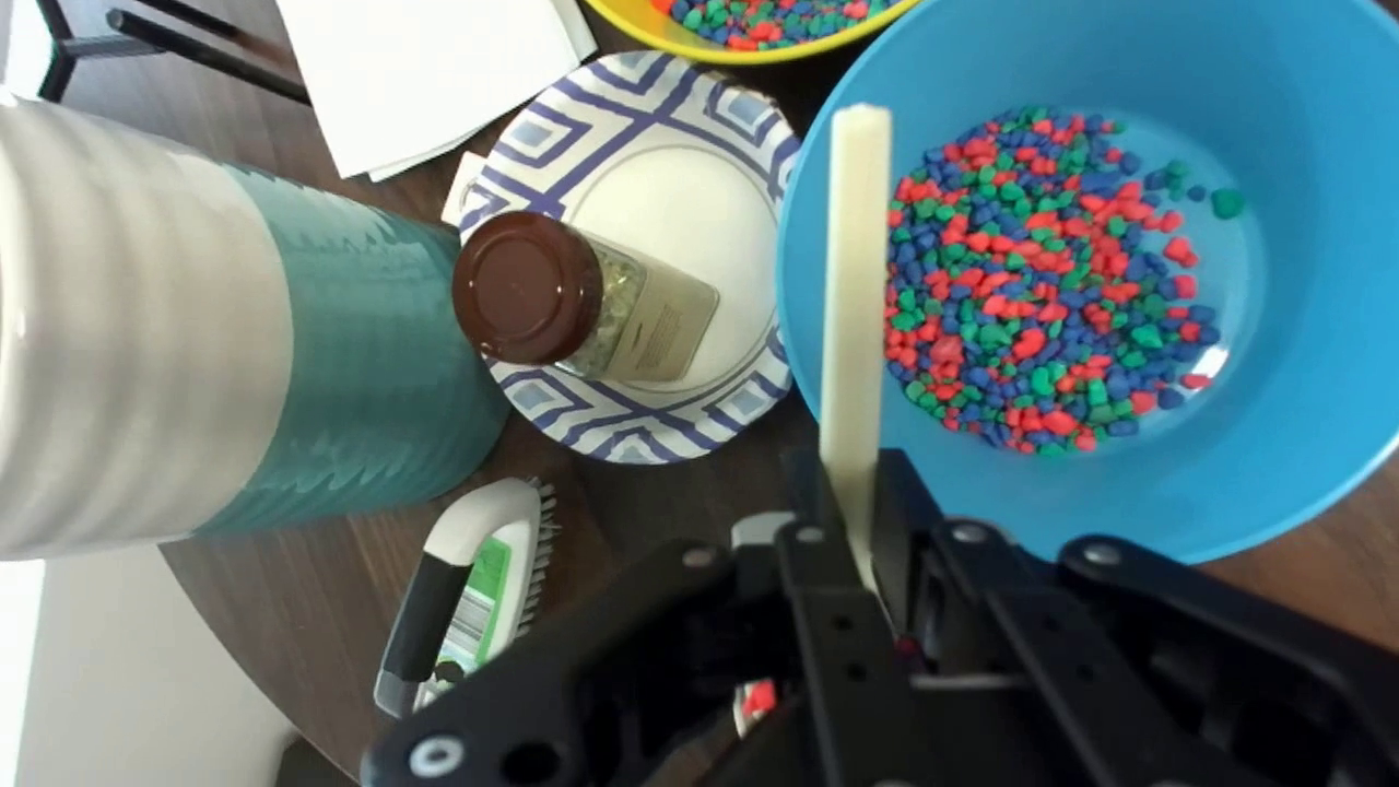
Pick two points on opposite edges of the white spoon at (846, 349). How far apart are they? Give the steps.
True span ≈ 1.1 cm
Edge pixels: (823, 349), (884, 351)
Span in the image = √((884 - 823)² + (351 - 349)²) = 61 px
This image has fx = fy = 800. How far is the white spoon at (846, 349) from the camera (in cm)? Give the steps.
Depth = focal length · true span / span in the image = 800 · 1.1 / 61 = 14.4 cm
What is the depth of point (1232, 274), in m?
0.263
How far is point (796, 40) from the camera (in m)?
0.281
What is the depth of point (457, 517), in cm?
30.4
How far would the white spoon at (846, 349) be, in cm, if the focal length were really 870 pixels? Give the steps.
Depth = focal length · true span / span in the image = 870 · 1.1 / 61 = 15.7 cm
